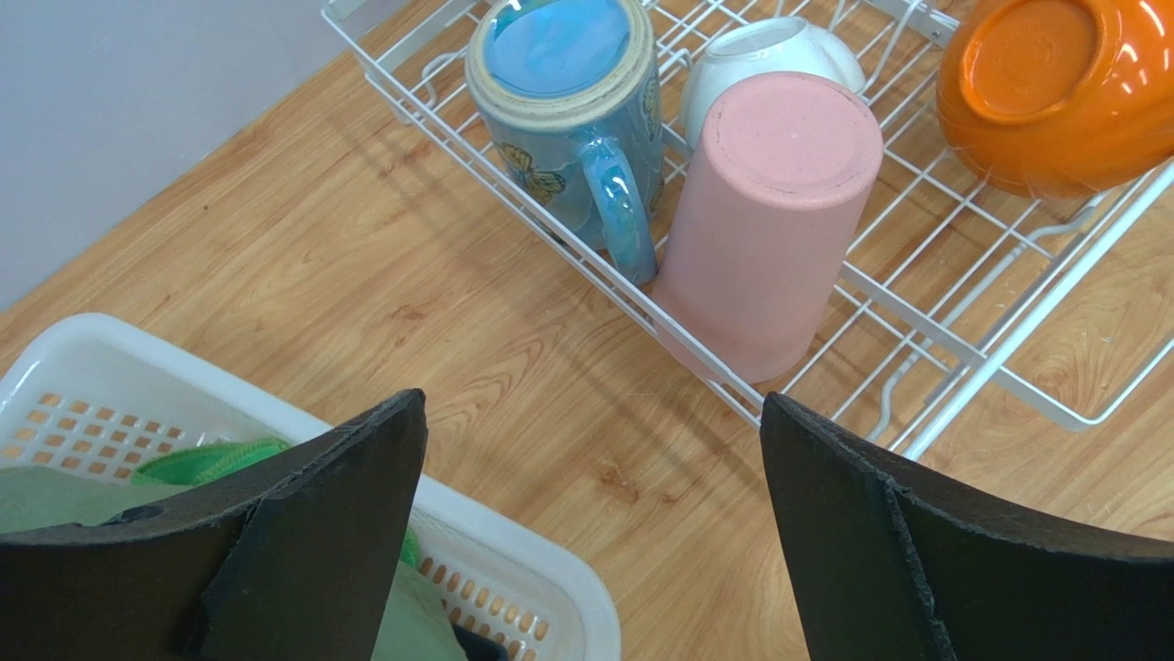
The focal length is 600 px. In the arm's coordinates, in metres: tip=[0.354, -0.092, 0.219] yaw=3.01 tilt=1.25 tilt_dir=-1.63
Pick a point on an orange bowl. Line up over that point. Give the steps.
Orange bowl: pixel (1055, 84)
Going straight down, the gripper lands at: (665, 500)
Error right in the image ≈ 0.184 m
Error up in the image ≈ 0.159 m
Image right, in the arm's axes = (cos(yaw), sin(yaw)) = (cos(3.01), sin(3.01)) = (-0.991, 0.131)
Image up, in the arm's axes = (-sin(yaw), cos(yaw)) = (-0.131, -0.991)
Move = error right × image right + error up × image up = 0.184 × (-0.991, 0.131) + 0.159 × (-0.131, -0.991) = (-0.203, -0.133) m
New position = tip + move = (0.354, -0.092) + (-0.203, -0.133) = (0.151, -0.225) m
Length of the move = √((-0.203)² + (-0.133)²) = 0.243 m
Lined up before moving (within 0.02 m)? 0.243 ≥ 0.02, so no
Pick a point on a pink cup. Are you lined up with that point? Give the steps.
Pink cup: pixel (772, 207)
Going straight down, the gripper lands at: (665, 500)
Error right in the image ≈ 0.054 m
Error up in the image ≈ 0.075 m
Image right, in the arm's axes = (cos(yaw), sin(yaw)) = (cos(3.01), sin(3.01)) = (-0.991, 0.131)
Image up, in the arm's axes = (-sin(yaw), cos(yaw)) = (-0.131, -0.991)
Move = error right × image right + error up × image up = 0.054 × (-0.991, 0.131) + 0.075 × (-0.131, -0.991) = (-0.063, -0.067) m
New position = tip + move = (0.354, -0.092) + (-0.063, -0.067) = (0.291, -0.159) m
Length of the move = √((-0.063)² + (-0.067)²) = 0.092 m
Lined up (within 0.02 m)? 0.092 ≥ 0.02, so no
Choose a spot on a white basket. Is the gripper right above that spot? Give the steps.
White basket: pixel (83, 400)
Going straight down, the gripper lands at: (665, 500)
Error right in the image ≈ -0.317 m
Error up in the image ≈ 0.046 m
Image right, in the arm's axes = (cos(yaw), sin(yaw)) = (cos(3.01), sin(3.01)) = (-0.991, 0.131)
Image up, in the arm's axes = (-sin(yaw), cos(yaw)) = (-0.131, -0.991)
Move = error right × image right + error up × image up = -0.317 × (-0.991, 0.131) + 0.046 × (-0.131, -0.991) = (0.308, -0.087) m
New position = tip + move = (0.354, -0.092) + (0.308, -0.087) = (0.662, -0.179) m
Length of the move = √(0.308² + (-0.087)²) = 0.320 m
Lined up (within 0.02 m)? 0.320 ≥ 0.02, so no
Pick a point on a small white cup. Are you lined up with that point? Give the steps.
Small white cup: pixel (765, 56)
Going straight down, the gripper lands at: (665, 500)
Error right in the image ≈ 0.066 m
Error up in the image ≈ 0.196 m
Image right, in the arm's axes = (cos(yaw), sin(yaw)) = (cos(3.01), sin(3.01)) = (-0.991, 0.131)
Image up, in the arm's axes = (-sin(yaw), cos(yaw)) = (-0.131, -0.991)
Move = error right × image right + error up × image up = 0.066 × (-0.991, 0.131) + 0.196 × (-0.131, -0.991) = (-0.091, -0.186) m
New position = tip + move = (0.354, -0.092) + (-0.091, -0.186) = (0.263, -0.278) m
Length of the move = √((-0.091)² + (-0.186)²) = 0.207 m
Lined up (within 0.02 m)? 0.207 ≥ 0.02, so no
